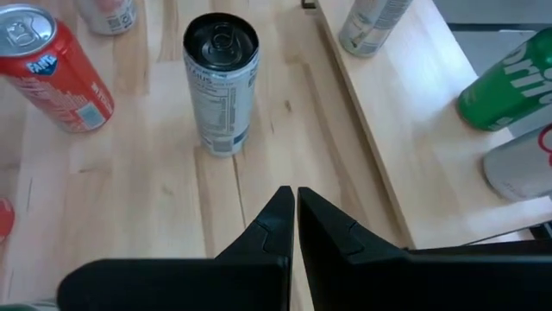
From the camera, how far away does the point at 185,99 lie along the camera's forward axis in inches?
13.95

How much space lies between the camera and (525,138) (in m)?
0.280

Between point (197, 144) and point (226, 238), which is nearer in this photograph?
point (226, 238)

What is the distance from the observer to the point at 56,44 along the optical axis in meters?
0.222

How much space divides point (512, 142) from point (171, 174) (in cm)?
37.2

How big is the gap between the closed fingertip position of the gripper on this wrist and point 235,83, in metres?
0.126

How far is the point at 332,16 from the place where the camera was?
0.392m

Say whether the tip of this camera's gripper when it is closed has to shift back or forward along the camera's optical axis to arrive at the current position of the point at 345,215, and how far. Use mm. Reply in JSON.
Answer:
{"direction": "back", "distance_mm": 30}

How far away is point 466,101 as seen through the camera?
34.1cm

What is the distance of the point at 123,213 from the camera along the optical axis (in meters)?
0.290

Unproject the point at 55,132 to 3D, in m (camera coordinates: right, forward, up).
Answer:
(-0.246, 0.311, 0.024)

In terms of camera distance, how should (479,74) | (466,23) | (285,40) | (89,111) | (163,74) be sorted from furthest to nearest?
(466,23) > (479,74) > (285,40) > (163,74) > (89,111)

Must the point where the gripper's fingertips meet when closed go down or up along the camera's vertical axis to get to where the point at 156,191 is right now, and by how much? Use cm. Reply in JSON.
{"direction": "down", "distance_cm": 2.3}

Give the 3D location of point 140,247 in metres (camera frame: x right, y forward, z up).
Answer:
(-0.136, 0.280, -0.094)

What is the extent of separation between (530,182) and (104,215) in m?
0.434

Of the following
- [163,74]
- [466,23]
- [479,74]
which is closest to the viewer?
[163,74]

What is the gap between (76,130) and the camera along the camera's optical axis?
30.4 cm

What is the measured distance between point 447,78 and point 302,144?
8.69 inches

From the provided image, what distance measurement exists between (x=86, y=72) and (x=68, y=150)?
0.322 feet

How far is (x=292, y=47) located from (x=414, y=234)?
0.300 meters

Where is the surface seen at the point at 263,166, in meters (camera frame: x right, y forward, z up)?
(-0.013, 0.336, -0.015)

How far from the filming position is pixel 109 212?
0.945 feet

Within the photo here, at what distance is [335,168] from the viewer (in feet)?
1.148

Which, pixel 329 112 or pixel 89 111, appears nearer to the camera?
pixel 89 111

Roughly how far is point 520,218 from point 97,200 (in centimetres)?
46.4

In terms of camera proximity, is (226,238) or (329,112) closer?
(226,238)

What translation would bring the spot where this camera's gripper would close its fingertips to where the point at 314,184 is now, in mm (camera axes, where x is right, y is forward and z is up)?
(37, 228, -18)
